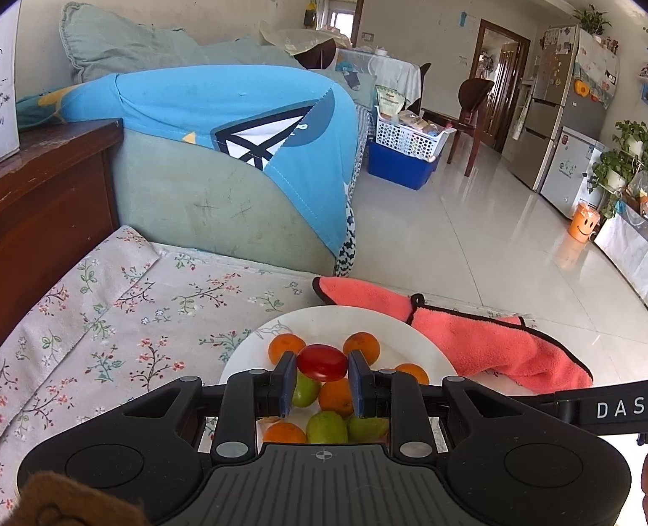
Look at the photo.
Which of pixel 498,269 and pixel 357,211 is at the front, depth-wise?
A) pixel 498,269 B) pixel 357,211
A)
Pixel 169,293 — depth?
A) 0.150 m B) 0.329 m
B)
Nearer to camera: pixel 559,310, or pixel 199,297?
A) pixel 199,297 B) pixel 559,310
A)
